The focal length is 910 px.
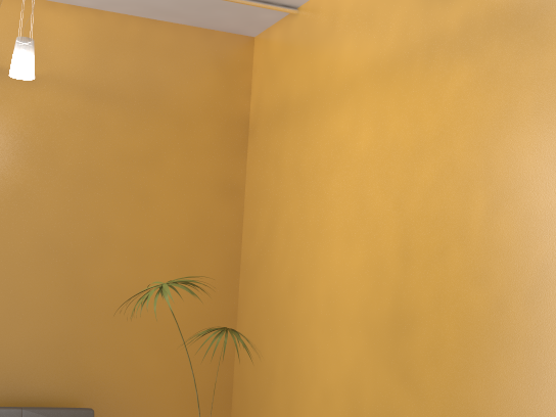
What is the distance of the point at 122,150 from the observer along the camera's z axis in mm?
8730

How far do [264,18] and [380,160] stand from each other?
107 inches

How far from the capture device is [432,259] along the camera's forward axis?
584 cm

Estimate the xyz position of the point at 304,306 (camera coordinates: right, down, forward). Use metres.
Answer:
(0.22, 0.82, 7.61)

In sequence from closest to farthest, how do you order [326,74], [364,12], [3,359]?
[364,12] → [326,74] → [3,359]

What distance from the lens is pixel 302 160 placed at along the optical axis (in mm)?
7931

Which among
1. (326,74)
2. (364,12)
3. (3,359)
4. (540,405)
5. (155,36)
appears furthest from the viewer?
(155,36)

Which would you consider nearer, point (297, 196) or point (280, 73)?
point (297, 196)

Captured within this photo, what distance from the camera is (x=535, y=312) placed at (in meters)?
4.85

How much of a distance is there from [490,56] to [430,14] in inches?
32.5

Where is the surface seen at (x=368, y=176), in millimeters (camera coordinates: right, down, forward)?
(675, -240, 6759)

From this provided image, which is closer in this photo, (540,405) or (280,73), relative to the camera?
(540,405)

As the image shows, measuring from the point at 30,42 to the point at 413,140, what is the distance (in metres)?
2.75

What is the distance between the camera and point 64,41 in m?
8.60

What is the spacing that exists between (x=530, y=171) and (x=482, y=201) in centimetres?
46

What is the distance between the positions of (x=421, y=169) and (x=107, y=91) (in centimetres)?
381

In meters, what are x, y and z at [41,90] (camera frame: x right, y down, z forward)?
(-2.21, -1.10, 8.48)

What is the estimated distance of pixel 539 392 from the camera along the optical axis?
476cm

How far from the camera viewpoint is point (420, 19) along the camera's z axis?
20.5 feet

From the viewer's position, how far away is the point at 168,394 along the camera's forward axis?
8.74m

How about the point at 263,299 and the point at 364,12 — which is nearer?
the point at 364,12

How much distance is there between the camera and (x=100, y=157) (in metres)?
8.64

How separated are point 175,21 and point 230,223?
2071 mm
